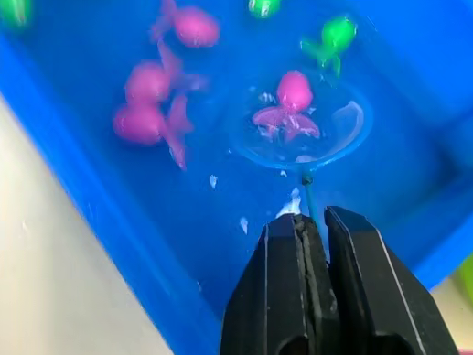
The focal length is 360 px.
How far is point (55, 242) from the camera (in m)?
0.17
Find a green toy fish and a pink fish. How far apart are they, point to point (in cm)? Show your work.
Green toy fish: pixel (338, 32), depth ~ 20.4 cm
Pink fish: pixel (294, 91), depth ~ 18.9 cm
Offset across the image ~ 4.7 cm
Depth offset = 20.4 - 18.9 = 1.5 cm
Straight-line distance = sqrt(offset across the image**2 + depth offset**2) = sqrt(4.7**2 + 1.5**2) = 4.9 cm
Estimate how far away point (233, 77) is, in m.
0.19
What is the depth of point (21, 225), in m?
0.17
